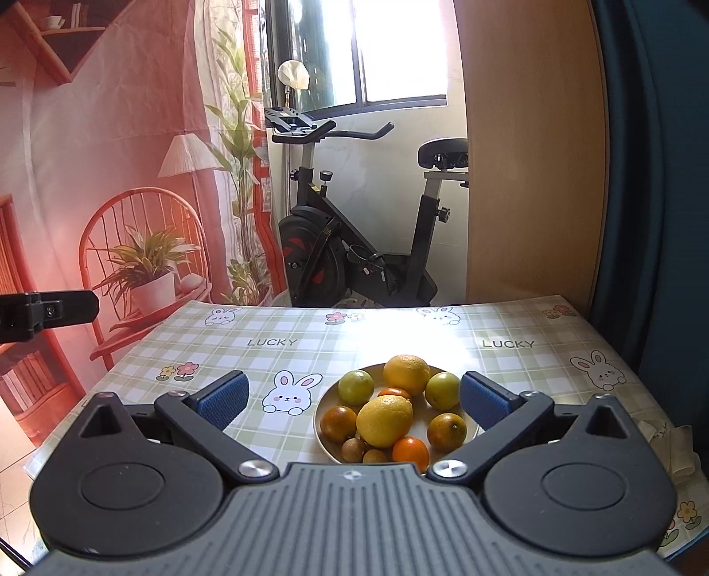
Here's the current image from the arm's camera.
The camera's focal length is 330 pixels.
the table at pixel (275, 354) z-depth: 0.532 m
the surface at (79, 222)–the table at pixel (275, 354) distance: 0.556 m
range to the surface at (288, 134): 1.074 m
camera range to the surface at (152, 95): 0.660 m
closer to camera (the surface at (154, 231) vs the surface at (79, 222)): The surface at (79, 222)
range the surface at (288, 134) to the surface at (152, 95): 0.520 m
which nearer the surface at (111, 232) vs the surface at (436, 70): The surface at (111, 232)
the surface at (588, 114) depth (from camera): 0.435 m
